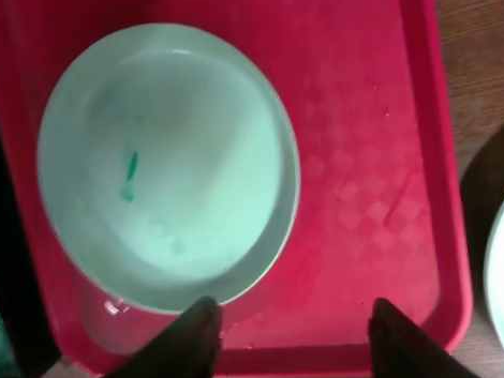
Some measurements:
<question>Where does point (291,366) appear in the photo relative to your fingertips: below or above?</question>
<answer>below</answer>
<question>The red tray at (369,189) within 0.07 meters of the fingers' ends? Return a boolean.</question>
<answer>false</answer>
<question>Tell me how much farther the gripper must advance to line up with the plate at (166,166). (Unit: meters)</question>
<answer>0.154 meters</answer>
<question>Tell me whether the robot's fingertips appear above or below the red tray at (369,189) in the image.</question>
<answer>below</answer>
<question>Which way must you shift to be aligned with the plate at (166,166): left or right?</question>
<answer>left</answer>
